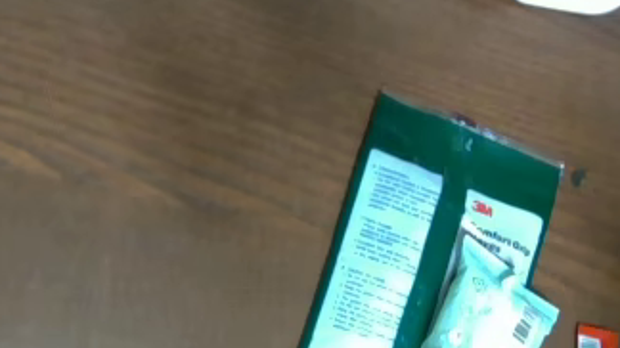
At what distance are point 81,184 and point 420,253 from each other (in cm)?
21.0

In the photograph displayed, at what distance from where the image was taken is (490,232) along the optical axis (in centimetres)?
40.9

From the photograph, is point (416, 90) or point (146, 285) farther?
point (416, 90)

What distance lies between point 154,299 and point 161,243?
33 millimetres

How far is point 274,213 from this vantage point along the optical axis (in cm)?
38.9

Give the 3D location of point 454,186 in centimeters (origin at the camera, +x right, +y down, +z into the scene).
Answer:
(9.4, 0.9, 41.1)

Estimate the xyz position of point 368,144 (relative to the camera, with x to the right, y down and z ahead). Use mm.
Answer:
(37, -18, 410)

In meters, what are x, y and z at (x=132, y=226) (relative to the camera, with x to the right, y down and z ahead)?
(-0.105, 0.031, 0.365)

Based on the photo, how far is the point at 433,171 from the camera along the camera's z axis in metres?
0.411

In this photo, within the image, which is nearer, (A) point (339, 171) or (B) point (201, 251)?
(B) point (201, 251)

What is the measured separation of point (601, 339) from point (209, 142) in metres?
0.298

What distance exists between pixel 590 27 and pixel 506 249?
19.5 centimetres

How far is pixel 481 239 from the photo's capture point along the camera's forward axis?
404 millimetres

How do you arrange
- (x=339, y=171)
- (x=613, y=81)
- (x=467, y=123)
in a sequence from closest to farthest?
(x=339, y=171)
(x=467, y=123)
(x=613, y=81)

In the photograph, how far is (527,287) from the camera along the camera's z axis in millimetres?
416

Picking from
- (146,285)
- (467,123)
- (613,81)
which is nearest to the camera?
(146,285)

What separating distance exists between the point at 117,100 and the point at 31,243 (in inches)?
3.92

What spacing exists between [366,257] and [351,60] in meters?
0.135

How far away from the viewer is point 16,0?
0.380m

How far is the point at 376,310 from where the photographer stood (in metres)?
0.376

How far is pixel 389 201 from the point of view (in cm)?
39.7

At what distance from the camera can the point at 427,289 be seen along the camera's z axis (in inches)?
15.16

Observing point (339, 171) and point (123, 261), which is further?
point (339, 171)
